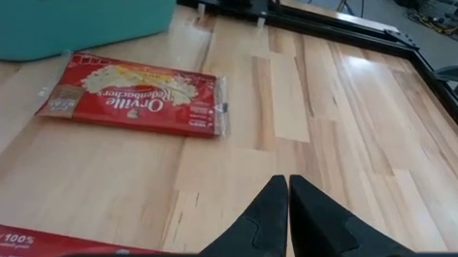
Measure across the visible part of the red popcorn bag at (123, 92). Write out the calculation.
Actual size ≈ 17.1 cm
Edges: (57, 83), (226, 107)
Size in the image = sqrt((226 - 57)^2 + (107 - 83)^2) = 171 px
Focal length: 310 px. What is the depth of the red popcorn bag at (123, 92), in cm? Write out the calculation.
Distance from the camera = focal length * actual size / size in the image = 310 * 17.1 / 171 = 31.0 cm
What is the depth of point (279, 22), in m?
0.572
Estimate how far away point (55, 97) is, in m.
0.297
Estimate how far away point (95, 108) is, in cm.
29.3
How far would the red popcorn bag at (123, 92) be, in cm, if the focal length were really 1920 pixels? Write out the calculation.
Distance from the camera = focal length * actual size / size in the image = 1920 * 17.1 / 171 = 192.0 cm
